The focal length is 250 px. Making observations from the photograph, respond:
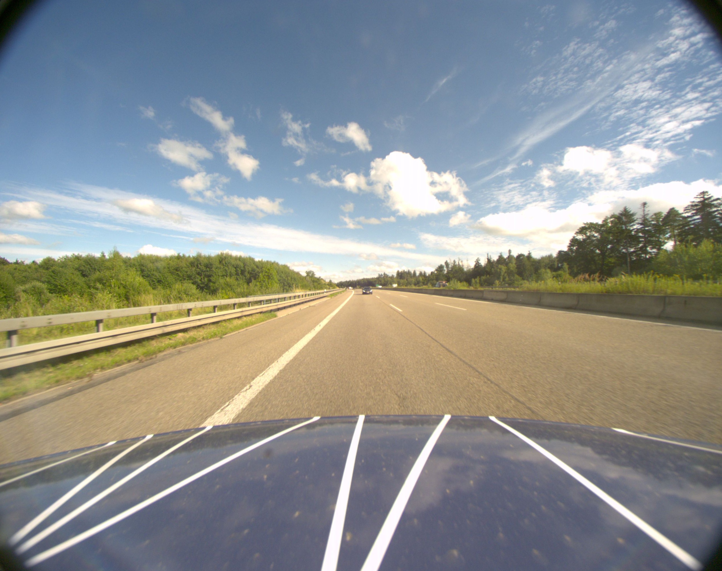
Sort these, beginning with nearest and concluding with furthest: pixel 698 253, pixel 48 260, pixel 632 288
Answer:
pixel 632 288 → pixel 698 253 → pixel 48 260

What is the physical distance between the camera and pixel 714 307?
7716mm

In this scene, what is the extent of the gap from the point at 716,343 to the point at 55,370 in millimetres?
14335

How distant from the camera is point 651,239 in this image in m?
64.7

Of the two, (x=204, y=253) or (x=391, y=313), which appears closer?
(x=391, y=313)

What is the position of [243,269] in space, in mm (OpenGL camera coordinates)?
(-36681, 5756, -78285)

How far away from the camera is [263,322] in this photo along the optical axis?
1160cm

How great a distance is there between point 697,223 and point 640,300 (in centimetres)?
7822

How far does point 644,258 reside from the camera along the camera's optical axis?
67938 mm

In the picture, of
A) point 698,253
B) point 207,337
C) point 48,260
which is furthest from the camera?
point 48,260

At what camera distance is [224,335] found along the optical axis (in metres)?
8.46

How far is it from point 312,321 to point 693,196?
88211 mm

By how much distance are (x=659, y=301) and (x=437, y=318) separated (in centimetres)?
778

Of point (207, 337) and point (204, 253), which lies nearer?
point (207, 337)

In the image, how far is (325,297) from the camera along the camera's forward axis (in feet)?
117

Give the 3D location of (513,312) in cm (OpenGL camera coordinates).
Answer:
(765, -124, -1285)

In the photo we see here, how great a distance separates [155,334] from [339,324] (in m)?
6.25

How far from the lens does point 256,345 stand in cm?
750

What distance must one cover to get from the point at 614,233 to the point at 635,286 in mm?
84102

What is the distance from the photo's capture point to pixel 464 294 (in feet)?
87.3

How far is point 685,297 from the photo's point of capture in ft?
28.6

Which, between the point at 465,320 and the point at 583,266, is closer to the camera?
the point at 465,320

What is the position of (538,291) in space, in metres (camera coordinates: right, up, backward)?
(11.17, -0.19, -16.05)
